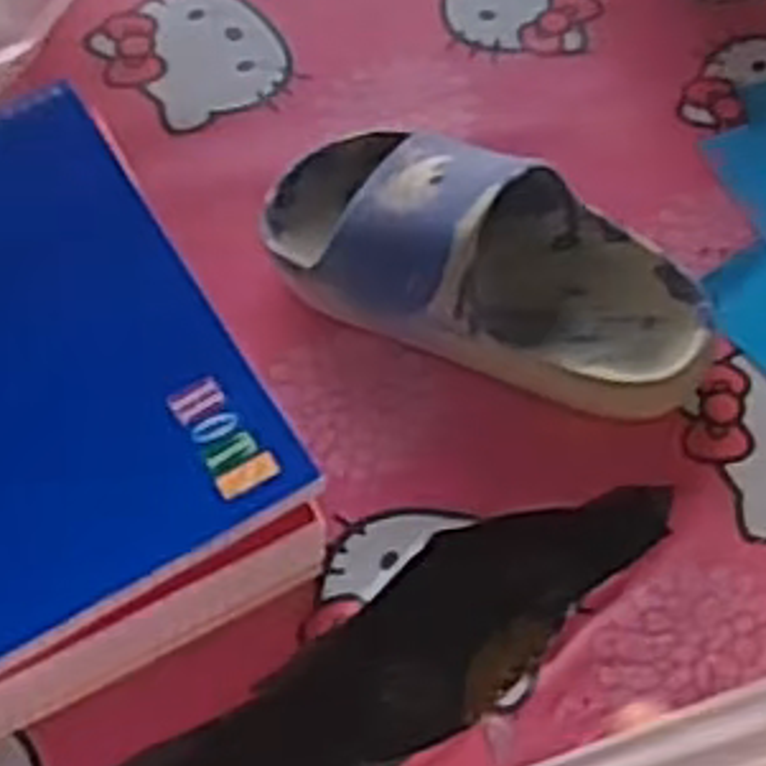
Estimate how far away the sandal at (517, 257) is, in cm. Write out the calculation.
Edges: (275, 182), (716, 349)
Real size ≈ 17.8 cm
Size in the image = √((716 − 275)² + (349 − 182)²) = 472 px
Focal length ≈ 1450 px
Distance = focal length × real size / size in the image = 1450 × 17.8 / 472 = 54.7 cm
